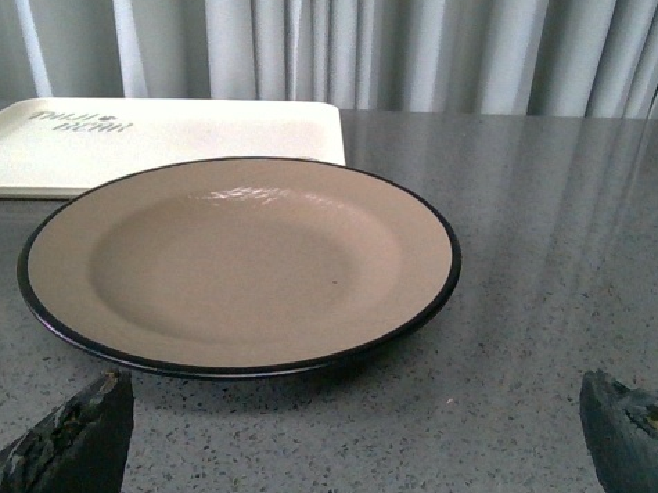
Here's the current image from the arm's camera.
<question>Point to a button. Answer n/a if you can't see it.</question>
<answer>n/a</answer>
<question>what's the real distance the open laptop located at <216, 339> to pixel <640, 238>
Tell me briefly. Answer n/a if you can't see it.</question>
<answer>n/a</answer>
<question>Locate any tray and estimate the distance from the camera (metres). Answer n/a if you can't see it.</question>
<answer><135, 141>, 0.565 m</answer>
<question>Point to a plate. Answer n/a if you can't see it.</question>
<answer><238, 263></answer>
